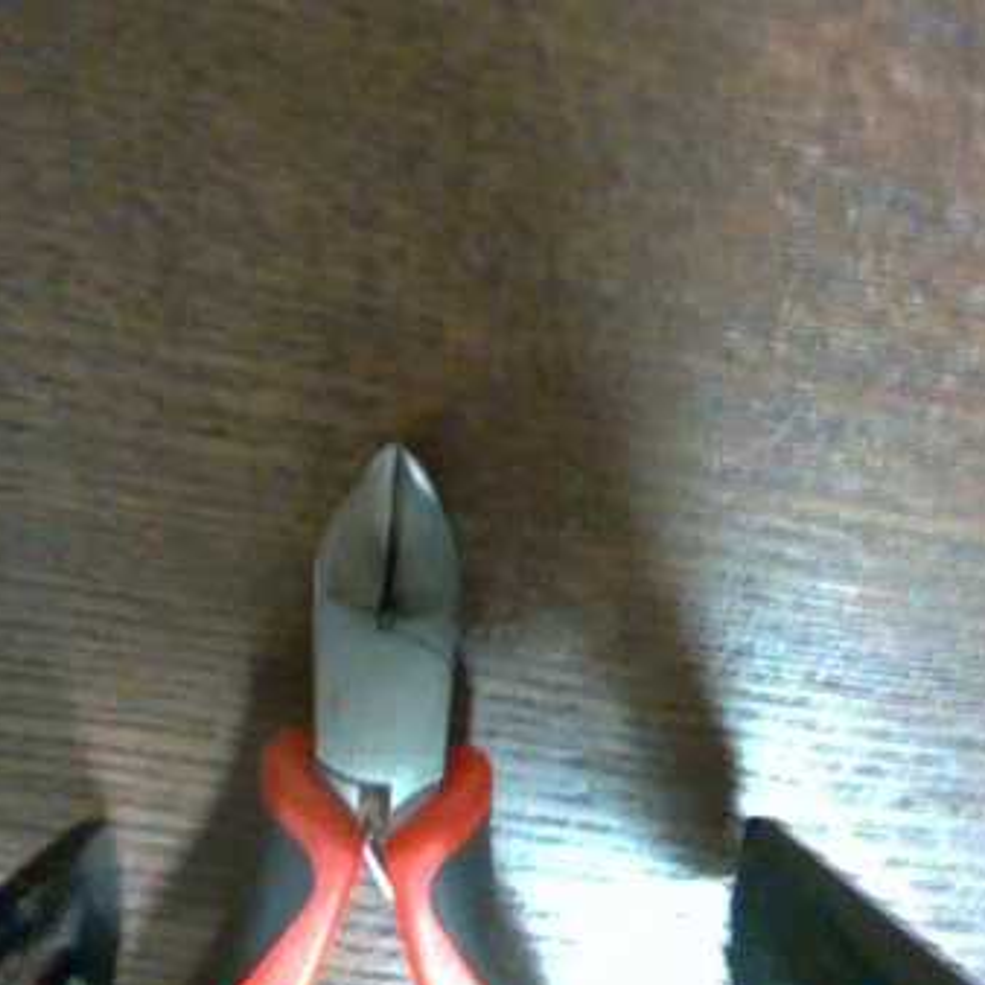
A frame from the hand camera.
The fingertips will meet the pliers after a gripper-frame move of 0.5 centimetres to the left, 1.2 centimetres up and 0.3 centimetres back.
